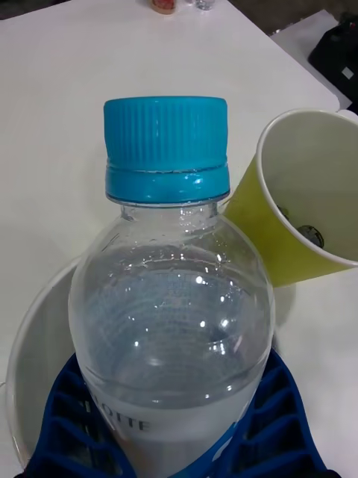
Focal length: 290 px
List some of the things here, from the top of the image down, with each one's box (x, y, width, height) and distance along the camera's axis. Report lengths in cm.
black bag: [308, 13, 50, 89], 196.2 cm
yellow-green paper cup: [224, 110, 134, 177], 48.8 cm
small dark round object: [277, 205, 12, 17], 51.3 cm
small dark round object: [297, 225, 27, 23], 47.9 cm

